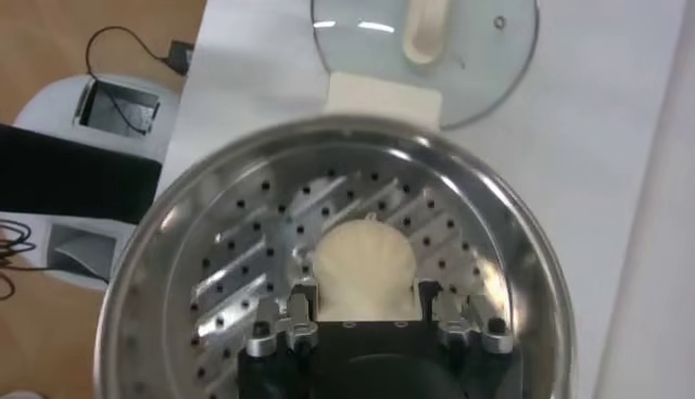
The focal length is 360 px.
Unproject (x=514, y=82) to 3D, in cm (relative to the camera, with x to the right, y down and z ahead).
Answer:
(20.4, -15.3, 44.2)

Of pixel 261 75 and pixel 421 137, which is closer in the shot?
pixel 421 137

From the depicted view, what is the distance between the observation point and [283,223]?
0.294 metres

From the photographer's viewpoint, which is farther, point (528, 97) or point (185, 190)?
point (528, 97)

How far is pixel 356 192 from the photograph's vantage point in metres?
0.295

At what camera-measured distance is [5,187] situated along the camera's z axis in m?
0.644

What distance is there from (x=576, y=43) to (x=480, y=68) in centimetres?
12.9

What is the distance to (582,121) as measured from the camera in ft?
1.472

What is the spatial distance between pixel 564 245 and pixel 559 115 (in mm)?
164

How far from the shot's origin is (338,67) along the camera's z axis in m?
0.441

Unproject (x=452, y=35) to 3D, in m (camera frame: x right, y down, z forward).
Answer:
(0.126, -0.211, 0.439)

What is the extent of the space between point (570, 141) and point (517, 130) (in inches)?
2.76

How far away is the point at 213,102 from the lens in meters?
0.441

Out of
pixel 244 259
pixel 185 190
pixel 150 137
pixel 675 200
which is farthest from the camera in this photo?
pixel 150 137

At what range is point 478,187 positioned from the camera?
9.49 inches

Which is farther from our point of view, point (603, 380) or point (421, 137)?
point (603, 380)

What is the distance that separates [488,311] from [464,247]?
0.429ft

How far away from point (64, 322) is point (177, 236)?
121.3cm

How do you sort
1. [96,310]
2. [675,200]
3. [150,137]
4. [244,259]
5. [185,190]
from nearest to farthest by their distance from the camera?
[185,190]
[244,259]
[675,200]
[150,137]
[96,310]

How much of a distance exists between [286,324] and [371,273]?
8.2cm

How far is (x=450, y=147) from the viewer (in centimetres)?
22.6

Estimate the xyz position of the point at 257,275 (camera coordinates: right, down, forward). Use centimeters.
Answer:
(-7.5, 5.7, 29.2)

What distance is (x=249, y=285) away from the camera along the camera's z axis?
0.958 ft
